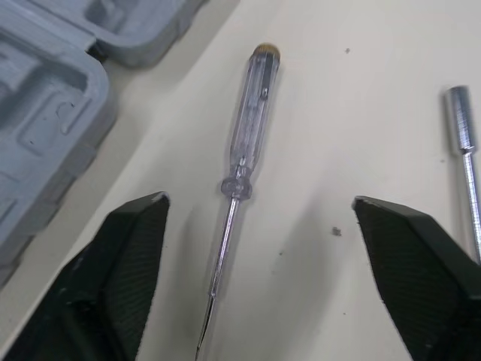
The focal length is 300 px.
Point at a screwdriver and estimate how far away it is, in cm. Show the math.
Position in the image: (264, 62)
Edges: (202, 345), (268, 43)
Apparent size = sqrt((268 - 202)^2 + (345 - 43)^2) = 309 px
Real size: about 12.9 cm
Depth = focal length * real size / apparent size = 300 * 12.9 / 309 = 12.5 cm
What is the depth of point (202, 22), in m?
0.139
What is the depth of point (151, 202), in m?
0.085
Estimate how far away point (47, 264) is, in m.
0.108
